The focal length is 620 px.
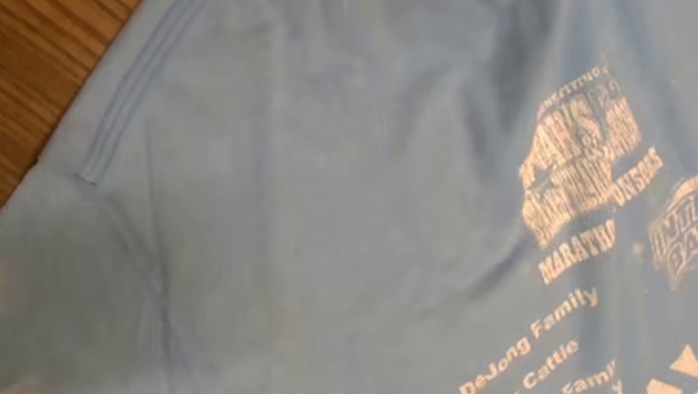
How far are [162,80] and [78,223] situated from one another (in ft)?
0.210

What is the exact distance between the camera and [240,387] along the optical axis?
255 millimetres

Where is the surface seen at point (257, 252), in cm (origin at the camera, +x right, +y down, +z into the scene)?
(-3.8, 2.3, 24.9)

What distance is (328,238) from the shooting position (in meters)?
0.263

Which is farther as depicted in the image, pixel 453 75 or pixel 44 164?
pixel 453 75

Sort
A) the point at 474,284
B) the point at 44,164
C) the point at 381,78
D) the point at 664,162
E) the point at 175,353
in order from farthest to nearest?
the point at 664,162 → the point at 474,284 → the point at 381,78 → the point at 175,353 → the point at 44,164

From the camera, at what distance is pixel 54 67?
218 millimetres

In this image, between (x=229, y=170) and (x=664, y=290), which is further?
(x=664, y=290)

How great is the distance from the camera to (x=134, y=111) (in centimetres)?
23.0

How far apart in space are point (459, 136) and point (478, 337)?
9.4cm

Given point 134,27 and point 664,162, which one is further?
point 664,162

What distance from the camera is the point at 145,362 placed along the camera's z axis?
0.782ft

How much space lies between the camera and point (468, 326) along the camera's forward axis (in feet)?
0.973

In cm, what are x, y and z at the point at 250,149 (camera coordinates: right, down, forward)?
(-4.0, -1.9, 24.9)

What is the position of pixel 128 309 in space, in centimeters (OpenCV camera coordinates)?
(-8.8, 4.5, 23.4)

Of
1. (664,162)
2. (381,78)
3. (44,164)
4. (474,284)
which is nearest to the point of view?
(44,164)

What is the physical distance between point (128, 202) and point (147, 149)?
2.2cm

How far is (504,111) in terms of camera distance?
0.970 feet

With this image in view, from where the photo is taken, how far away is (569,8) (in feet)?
1.011

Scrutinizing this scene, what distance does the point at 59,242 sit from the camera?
0.730ft

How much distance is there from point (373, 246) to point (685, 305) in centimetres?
18.7

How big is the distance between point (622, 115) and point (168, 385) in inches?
9.80

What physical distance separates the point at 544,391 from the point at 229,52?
221mm
